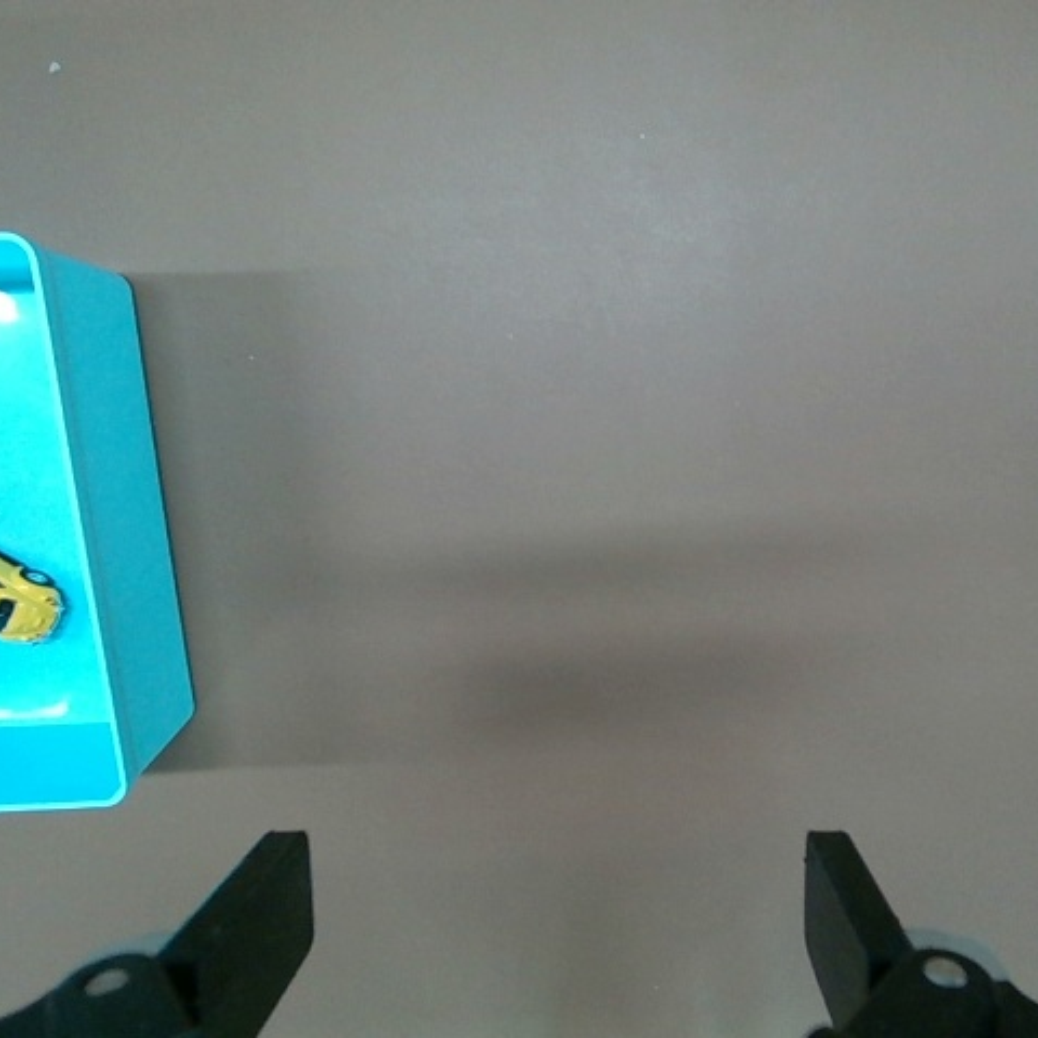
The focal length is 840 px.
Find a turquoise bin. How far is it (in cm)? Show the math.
Position in the image: (33, 416)
Edges: (54, 256), (54, 807)
Span in the image = 807 − 256 = 551 px
Physical span ≈ 32.3 cm
Distance from the camera = focal length × physical span ÷ span in the image = 840 × 32.3 ÷ 551 = 49.2 cm
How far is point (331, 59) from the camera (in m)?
0.496
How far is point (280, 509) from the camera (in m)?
0.555
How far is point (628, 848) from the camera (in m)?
0.603
